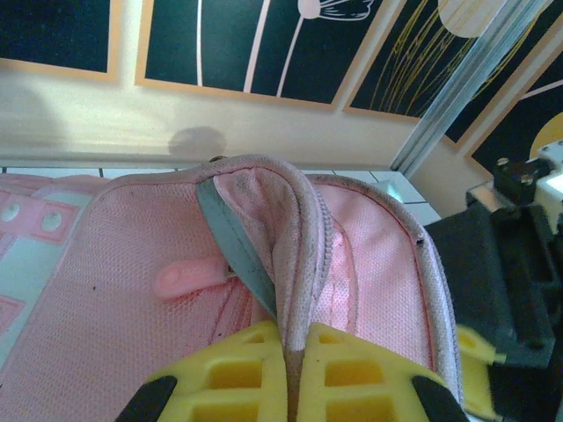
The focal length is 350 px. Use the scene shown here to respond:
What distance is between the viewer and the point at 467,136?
2.295ft

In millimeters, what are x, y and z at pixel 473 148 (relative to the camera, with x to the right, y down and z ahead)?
(388, -130, 691)

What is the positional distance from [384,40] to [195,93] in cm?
31.4

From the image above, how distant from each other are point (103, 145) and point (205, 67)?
0.576ft

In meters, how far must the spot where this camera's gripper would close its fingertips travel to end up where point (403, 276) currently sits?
0.04

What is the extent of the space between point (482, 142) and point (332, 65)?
0.35m

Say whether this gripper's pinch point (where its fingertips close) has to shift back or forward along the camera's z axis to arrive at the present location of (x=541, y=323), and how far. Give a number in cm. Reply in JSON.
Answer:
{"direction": "forward", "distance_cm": 2.3}

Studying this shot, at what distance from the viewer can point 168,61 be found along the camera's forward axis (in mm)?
436

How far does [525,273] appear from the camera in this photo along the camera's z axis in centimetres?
12.9

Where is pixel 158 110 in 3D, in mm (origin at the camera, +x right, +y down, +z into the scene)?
(-166, -140, 474)

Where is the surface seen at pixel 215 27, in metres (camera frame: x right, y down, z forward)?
(-0.080, -0.231, 0.431)

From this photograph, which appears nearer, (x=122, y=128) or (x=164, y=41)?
(x=164, y=41)

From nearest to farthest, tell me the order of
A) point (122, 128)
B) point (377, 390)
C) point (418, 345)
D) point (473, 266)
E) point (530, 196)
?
point (377, 390)
point (418, 345)
point (473, 266)
point (530, 196)
point (122, 128)

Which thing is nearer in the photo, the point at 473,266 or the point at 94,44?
the point at 473,266

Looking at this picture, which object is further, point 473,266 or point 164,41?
point 164,41

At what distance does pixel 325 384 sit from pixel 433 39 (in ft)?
2.20

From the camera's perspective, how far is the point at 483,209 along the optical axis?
0.15 m

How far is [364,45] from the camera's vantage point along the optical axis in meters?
0.54

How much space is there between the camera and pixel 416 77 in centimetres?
64.3

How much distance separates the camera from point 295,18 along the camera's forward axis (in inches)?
18.34

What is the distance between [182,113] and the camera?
494mm

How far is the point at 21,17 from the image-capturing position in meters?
0.34

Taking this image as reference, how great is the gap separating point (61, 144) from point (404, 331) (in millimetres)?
489

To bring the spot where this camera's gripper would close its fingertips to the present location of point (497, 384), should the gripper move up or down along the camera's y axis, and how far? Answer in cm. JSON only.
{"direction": "down", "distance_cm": 4.8}

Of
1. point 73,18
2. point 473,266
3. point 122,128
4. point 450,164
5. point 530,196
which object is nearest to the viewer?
point 473,266

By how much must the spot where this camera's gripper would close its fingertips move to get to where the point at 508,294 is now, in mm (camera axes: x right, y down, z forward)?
(84, -4, 35)

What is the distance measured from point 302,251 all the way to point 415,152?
2.514 feet
